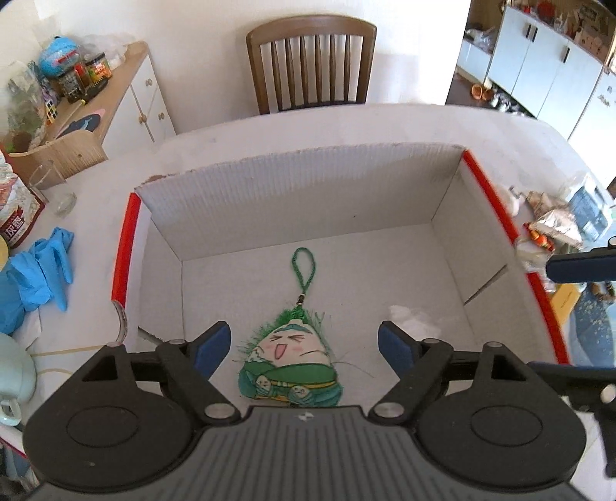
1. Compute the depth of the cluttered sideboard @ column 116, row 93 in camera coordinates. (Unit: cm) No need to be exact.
48 cm
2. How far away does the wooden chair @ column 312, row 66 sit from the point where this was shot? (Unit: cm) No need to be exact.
88 cm
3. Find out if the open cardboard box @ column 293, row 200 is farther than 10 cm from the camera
yes
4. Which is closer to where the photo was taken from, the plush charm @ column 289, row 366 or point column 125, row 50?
the plush charm @ column 289, row 366
